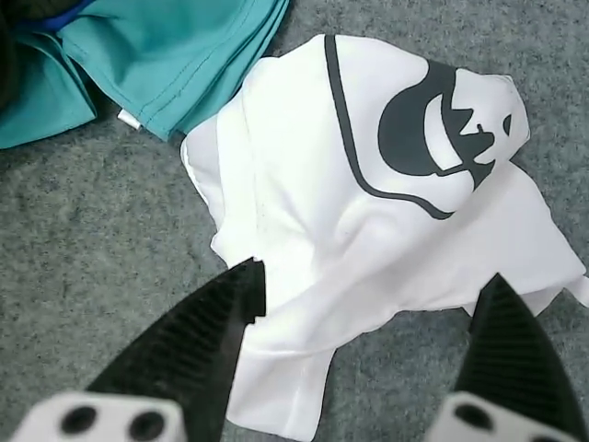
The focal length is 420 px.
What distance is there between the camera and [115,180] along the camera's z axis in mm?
240

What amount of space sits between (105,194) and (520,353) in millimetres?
218

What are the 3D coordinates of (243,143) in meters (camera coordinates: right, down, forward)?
(-0.019, -0.030, 0.170)

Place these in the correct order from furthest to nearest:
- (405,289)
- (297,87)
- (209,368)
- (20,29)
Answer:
(20,29)
(405,289)
(297,87)
(209,368)

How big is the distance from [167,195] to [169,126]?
0.04 m

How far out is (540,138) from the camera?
0.853ft

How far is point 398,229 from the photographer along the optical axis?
0.544ft

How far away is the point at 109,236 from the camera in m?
0.24

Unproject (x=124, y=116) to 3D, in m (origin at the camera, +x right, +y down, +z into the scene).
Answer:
(-0.094, -0.057, 0.239)

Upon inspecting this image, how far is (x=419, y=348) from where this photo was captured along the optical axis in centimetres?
24.5

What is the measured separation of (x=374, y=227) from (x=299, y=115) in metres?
0.05

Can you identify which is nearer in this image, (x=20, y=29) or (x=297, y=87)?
(x=297, y=87)

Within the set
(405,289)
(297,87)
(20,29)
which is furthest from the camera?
(20,29)

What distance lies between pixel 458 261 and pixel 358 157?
0.07 metres

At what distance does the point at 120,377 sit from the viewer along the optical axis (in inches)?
3.28

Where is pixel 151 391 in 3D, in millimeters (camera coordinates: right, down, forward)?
(-26, 34, 80)

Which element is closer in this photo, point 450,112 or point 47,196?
point 450,112

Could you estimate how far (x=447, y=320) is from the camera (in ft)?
0.81

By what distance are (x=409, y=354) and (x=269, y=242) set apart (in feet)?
0.40

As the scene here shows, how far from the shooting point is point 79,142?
24.0cm

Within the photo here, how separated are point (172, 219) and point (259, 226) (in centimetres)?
8.2

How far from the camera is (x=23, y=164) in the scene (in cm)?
23.7

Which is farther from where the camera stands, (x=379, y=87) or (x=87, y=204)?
(x=87, y=204)
